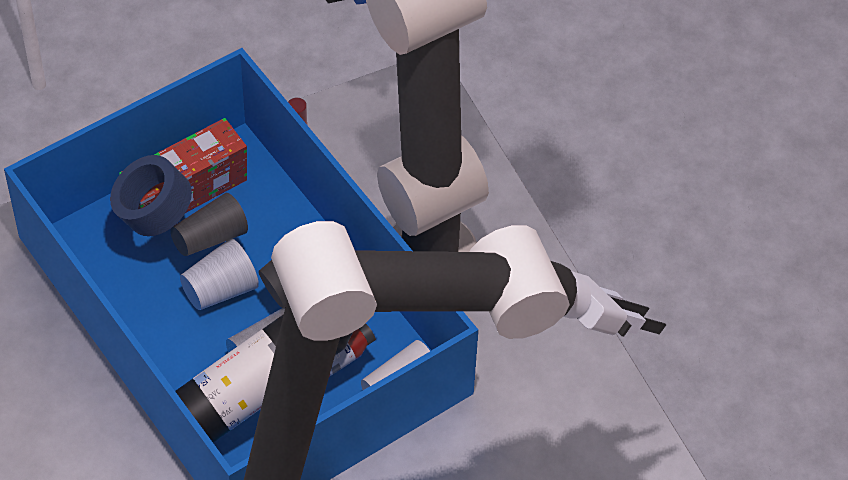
viewer distance to the cup located at (219, 276): 3.19 metres
Distance (the cup located at (219, 276), point (798, 46)): 1.92 metres
distance from camera to point (393, 426): 3.09 metres
excess range of point (604, 398) relative to point (382, 294): 0.71 metres
point (161, 137) camera distance: 3.33 metres
viewer distance to point (330, 89): 3.48 metres
range to point (827, 308): 4.33 metres
